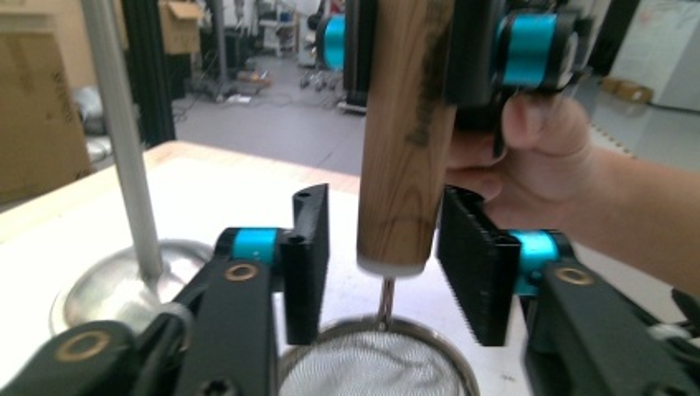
Query: For this image, determine the depth of the spot at pixel column 681, row 99.
1) 186.4cm
2) 355.3cm
Result: 2)
Query: Which one's further back, the spot at pixel column 588, row 362 or the spot at pixel column 159, row 281?
1) the spot at pixel column 159, row 281
2) the spot at pixel column 588, row 362
Result: 1)
Query: i need the depth for the spot at pixel column 524, row 200
1) 14.0cm
2) 21.1cm
3) 47.6cm
4) 31.7cm
Result: 2)
Query: What's nearer the camera in this picture, the spot at pixel column 614, row 42 or the spot at pixel column 355, row 183?
1) the spot at pixel column 614, row 42
2) the spot at pixel column 355, row 183
Result: 2)
Query: how far away is the spot at pixel column 332, row 154 from the camera in this shot
1) 159.7cm
2) 67.2cm
3) 246.1cm
4) 103.6cm
Result: 3)
